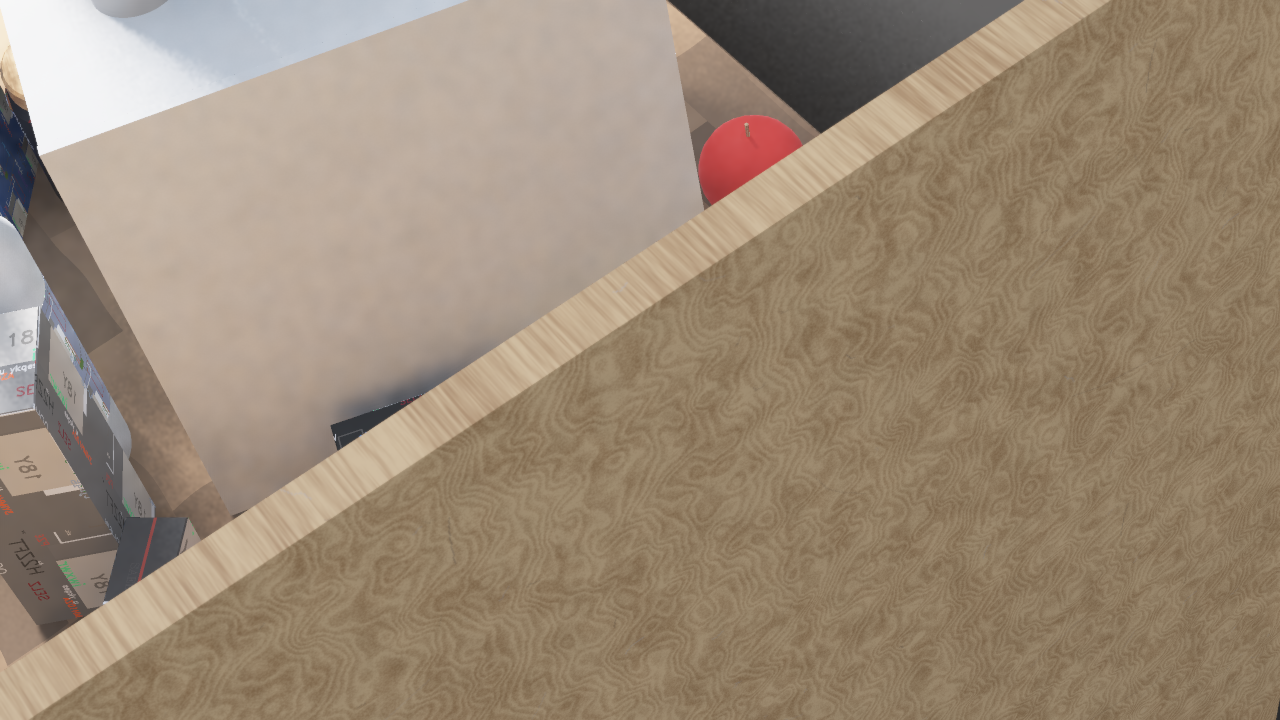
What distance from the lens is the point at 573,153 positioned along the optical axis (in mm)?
1196

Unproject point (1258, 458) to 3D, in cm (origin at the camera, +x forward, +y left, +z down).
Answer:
(110.1, -30.3, 4.8)

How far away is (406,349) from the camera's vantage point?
1.267 metres

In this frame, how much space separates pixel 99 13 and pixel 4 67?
12.68 inches

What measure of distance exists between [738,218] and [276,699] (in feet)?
0.706

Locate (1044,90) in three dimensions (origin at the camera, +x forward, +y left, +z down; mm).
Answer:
(773, -139, -93)

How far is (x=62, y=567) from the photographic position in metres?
1.252

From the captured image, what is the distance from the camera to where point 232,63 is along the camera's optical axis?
1.088m

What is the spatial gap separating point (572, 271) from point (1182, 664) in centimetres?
39.9

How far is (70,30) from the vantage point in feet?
3.669

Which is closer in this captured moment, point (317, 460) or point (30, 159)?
point (317, 460)

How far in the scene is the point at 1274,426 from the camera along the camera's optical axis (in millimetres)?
1087

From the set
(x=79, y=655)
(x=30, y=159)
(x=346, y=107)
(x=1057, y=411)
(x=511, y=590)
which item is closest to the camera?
(x=79, y=655)

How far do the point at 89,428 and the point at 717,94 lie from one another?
47.6 cm

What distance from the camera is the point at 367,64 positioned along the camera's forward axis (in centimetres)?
109.8

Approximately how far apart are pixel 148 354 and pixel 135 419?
19.0 centimetres

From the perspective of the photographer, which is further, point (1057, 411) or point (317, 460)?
point (317, 460)

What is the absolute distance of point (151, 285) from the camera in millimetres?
1159

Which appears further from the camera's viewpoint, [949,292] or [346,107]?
[346,107]

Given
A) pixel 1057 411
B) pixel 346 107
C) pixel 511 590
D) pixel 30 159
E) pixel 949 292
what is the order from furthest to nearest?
pixel 30 159
pixel 346 107
pixel 1057 411
pixel 949 292
pixel 511 590

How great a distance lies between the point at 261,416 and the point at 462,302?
0.132 m

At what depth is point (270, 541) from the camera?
67.8 cm

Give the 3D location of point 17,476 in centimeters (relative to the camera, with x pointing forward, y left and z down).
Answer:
(118.0, 32.7, 6.1)
